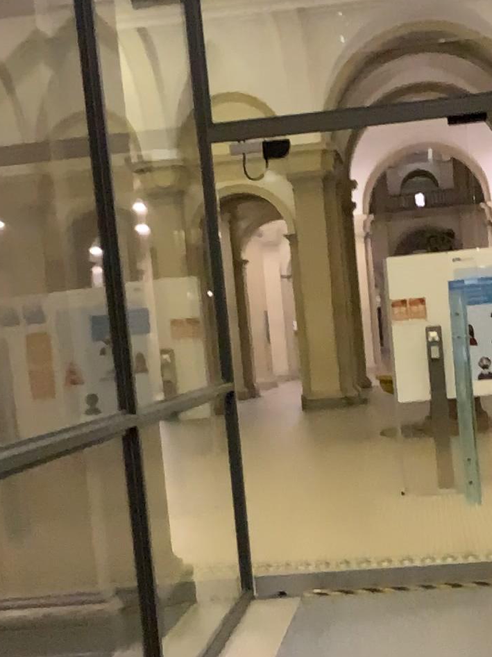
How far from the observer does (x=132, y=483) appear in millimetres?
3795

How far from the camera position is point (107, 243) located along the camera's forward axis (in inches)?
155

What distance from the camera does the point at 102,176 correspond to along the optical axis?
156 inches

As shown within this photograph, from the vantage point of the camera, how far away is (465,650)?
4423 millimetres

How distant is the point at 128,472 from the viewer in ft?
12.3
